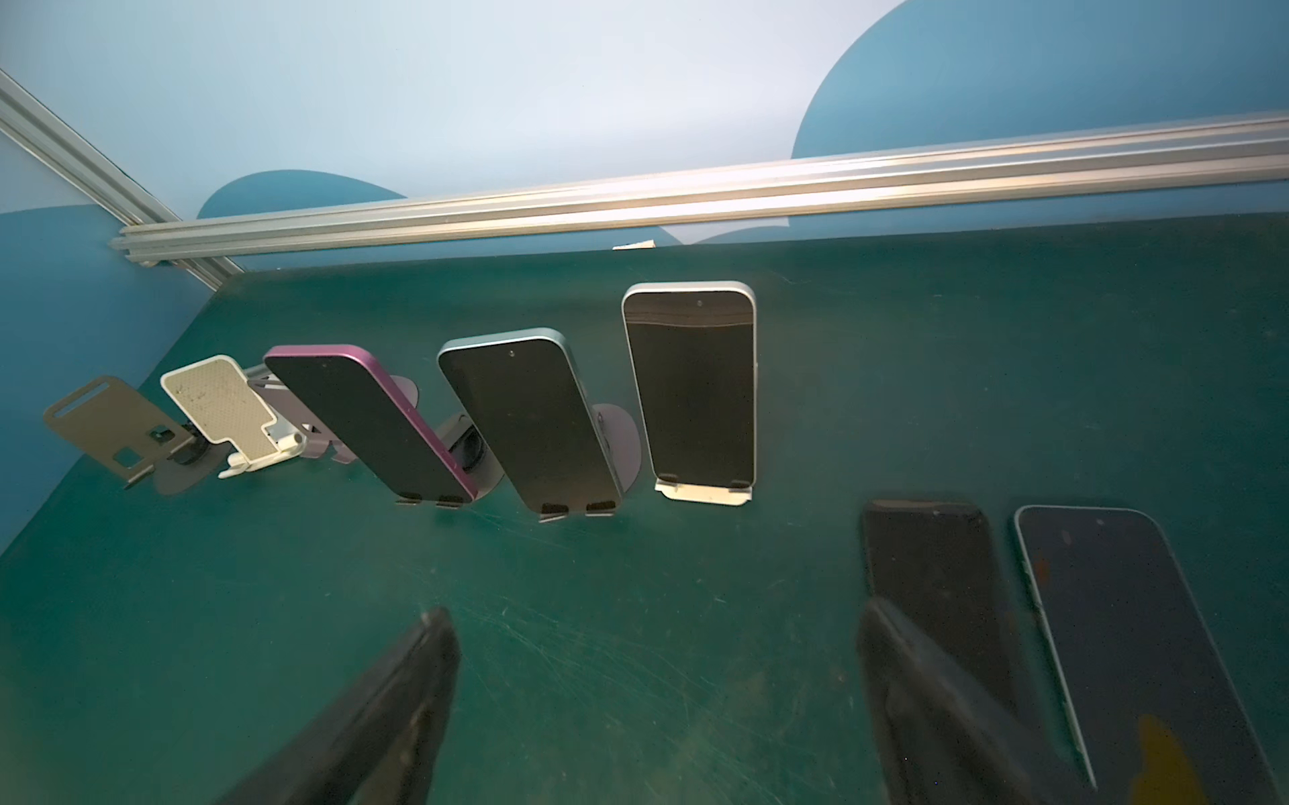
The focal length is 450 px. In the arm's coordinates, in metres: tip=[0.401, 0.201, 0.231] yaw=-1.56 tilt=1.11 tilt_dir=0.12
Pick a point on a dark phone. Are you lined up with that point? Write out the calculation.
Dark phone: at (1157, 714)
Going straight down, the gripper lands at: (719, 692)
Offset right in the picture ≈ 0.211 m
Offset up in the picture ≈ -0.012 m
Picture right, in the arm's axes = (cos(yaw), sin(yaw)) = (cos(-1.56), sin(-1.56)) = (0.011, -1.000)
Picture up, in the arm's axes = (-sin(yaw), cos(yaw)) = (1.000, 0.011)
Move = offset right · picture right + offset up · picture up = 0.211 · (0.011, -1.000) + (-0.012) · (1.000, 0.011) = (-0.010, -0.211) m
New position = tip + move = (0.401, 0.201) + (-0.010, -0.211) = (0.391, -0.010) m
Distance to move = √((-0.010)² + (-0.211)²) = 0.211 m
Lined up (within 0.02 m)? 0.211 ≥ 0.02, so no
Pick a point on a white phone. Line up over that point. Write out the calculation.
White phone: at (691, 323)
Going straight down, the gripper lands at: (719, 692)
Offset right in the picture ≈ 0.010 m (measured in the arm's xy plane; from this camera angle, the point appears left of the landing spot)
Offset up in the picture ≈ 0.144 m
Picture right, in the arm's axes = (cos(yaw), sin(yaw)) = (cos(-1.56), sin(-1.56)) = (0.011, -1.000)
Picture up, in the arm's axes = (-sin(yaw), cos(yaw)) = (1.000, 0.011)
Move = offset right · picture right + offset up · picture up = 0.010 · (0.011, -1.000) + 0.144 · (1.000, 0.011) = (0.144, -0.008) m
New position = tip + move = (0.401, 0.201) + (0.144, -0.008) = (0.545, 0.193) m
Distance to move = √(0.144² + (-0.008)²) = 0.144 m
Lined up before the move (within 0.02 m)? 0.144 ≥ 0.02, so no
